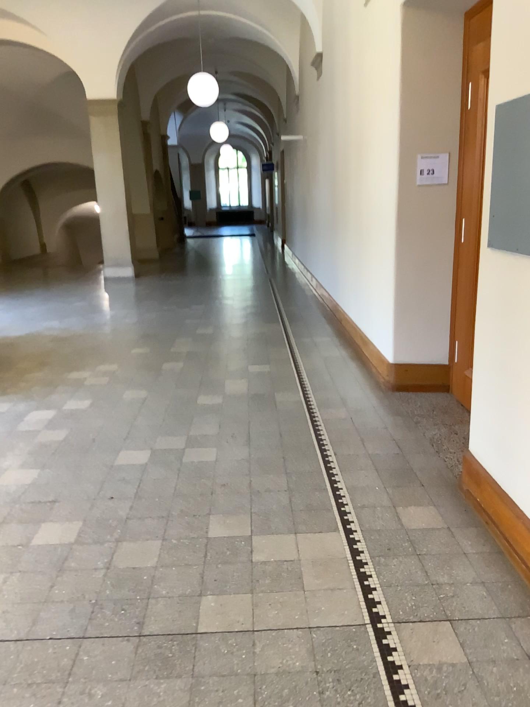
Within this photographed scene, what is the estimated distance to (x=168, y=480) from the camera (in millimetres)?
3238

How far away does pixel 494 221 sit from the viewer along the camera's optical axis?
8.34ft

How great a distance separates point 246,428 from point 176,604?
174 cm

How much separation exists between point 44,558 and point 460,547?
5.95 ft

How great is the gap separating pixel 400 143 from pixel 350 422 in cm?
199

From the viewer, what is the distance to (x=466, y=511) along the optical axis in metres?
2.84

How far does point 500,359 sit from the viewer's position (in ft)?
8.45

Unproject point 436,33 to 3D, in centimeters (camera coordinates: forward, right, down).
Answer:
(399, 117, -212)

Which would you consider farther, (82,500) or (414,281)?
(414,281)

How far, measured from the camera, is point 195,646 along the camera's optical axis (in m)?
2.03

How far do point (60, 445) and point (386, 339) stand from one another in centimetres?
249

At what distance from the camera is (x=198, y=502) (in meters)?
3.00

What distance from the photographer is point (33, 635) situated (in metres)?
2.11

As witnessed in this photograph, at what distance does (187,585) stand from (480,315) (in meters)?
1.76

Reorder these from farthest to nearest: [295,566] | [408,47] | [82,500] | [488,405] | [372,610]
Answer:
[408,47], [82,500], [488,405], [295,566], [372,610]

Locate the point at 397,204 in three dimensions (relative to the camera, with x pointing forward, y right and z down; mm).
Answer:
(4230, 960, -1015)

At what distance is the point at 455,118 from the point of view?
4.10 m

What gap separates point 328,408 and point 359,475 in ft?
3.31

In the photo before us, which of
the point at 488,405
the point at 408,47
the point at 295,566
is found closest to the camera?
the point at 295,566

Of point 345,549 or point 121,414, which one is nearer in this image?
point 345,549

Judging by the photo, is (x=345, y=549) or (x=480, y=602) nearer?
(x=480, y=602)

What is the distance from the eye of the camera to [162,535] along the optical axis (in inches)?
107

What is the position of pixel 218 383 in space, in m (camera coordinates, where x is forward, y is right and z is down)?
(4.81, -0.37, 0.31)
